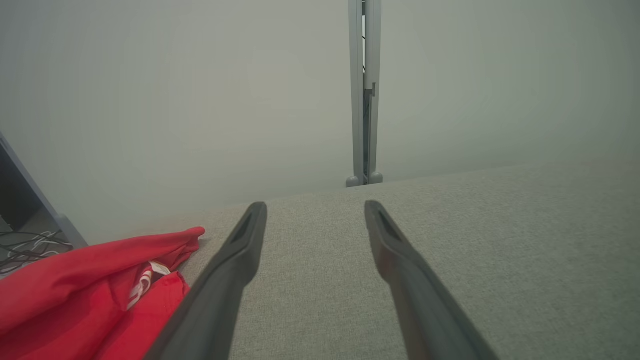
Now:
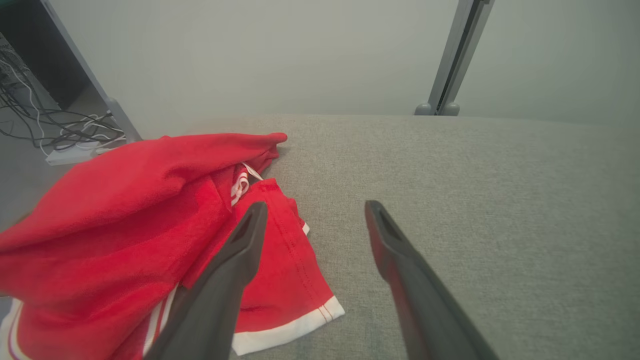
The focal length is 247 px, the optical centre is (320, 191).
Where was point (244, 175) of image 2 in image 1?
[147, 273]
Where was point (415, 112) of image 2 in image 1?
[346, 185]
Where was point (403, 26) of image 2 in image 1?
[314, 121]
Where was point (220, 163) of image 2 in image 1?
[120, 266]
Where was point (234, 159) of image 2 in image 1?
[138, 260]
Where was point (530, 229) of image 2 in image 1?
hidden
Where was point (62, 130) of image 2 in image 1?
[9, 252]
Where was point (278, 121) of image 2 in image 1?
[206, 216]
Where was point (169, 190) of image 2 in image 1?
[56, 298]
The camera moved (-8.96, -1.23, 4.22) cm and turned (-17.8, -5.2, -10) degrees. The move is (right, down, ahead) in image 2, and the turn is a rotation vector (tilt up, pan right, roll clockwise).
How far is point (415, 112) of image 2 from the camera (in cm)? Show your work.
Same point in image 1: (346, 185)
Lens distortion: small
Without the rotation = (346, 185) rotated by (17.8, 5.2, 10) degrees = (379, 112)
Disparity in x = 379 - 415 = -36 px
Pixels from centre = 379 - 320 = 59 px
Depth = (focal length * move right - pixels from centre * move ahead) / disparity = (247 * (-8.96) - 59 * 4.22) / (-36) = (-2213.12 - 248.98) / (-36) = -2462.1 / (-36) = 68.4 cm
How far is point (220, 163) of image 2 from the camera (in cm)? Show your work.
Same point in image 1: (120, 266)
Lens distortion: too large to triangulate
Depth by eye ~ 21.4 cm
